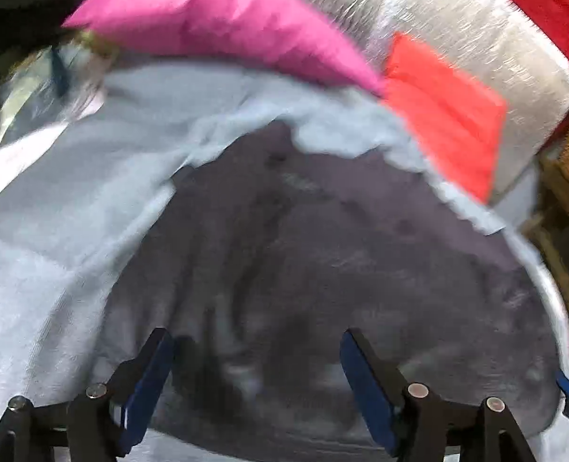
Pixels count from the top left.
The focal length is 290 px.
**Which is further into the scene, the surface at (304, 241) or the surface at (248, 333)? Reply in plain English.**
Probably the surface at (304, 241).

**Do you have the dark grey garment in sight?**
yes

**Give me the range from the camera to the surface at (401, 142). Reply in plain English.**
Depth: 446 millimeters.

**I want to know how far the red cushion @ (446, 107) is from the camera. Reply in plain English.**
582 millimeters.

